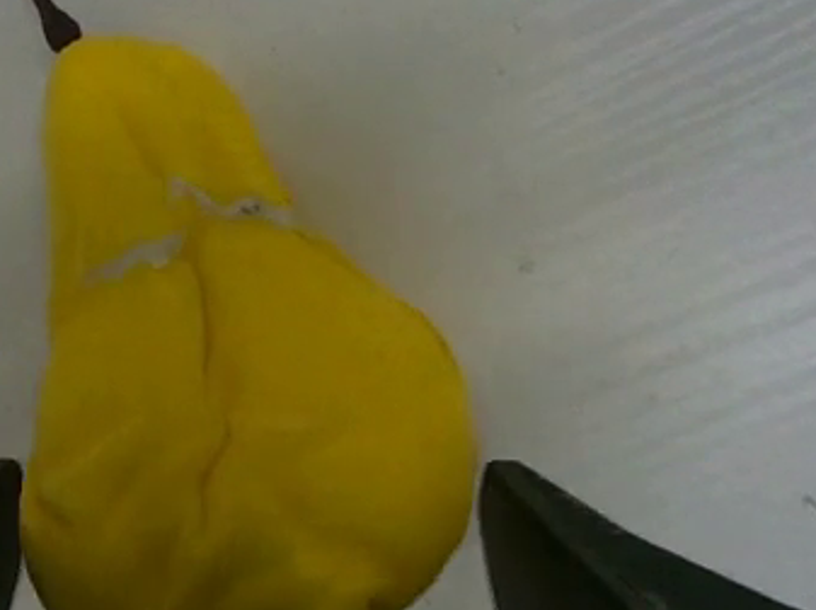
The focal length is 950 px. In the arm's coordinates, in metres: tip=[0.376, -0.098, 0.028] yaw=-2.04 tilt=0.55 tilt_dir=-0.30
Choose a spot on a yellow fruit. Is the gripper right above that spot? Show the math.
Yellow fruit: at (253, 480)
Going straight down, the gripper lands at: (249, 484)
Offset right in the image ≈ 0.006 m
Offset up in the image ≈ 0.017 m
Image right, in the arm's axes = (cos(yaw), sin(yaw)) = (cos(-2.04), sin(-2.04)) = (-0.452, -0.892)
Image up, in the arm's axes = (-sin(yaw), cos(yaw)) = (0.892, -0.452)
Move = offset right * image right + offset up * image up = 0.006 * (-0.452, -0.892) + 0.017 * (0.892, -0.452) = (0.012, -0.013) m
Goal = tip + move = (0.376, -0.098) + (0.012, -0.013) = (0.388, -0.111) m
Length of the move = sqrt(0.012^2 + (-0.013)^2) = 0.018 m
Lined up (within 0.02 m)? 0.018 < 0.02, so yes
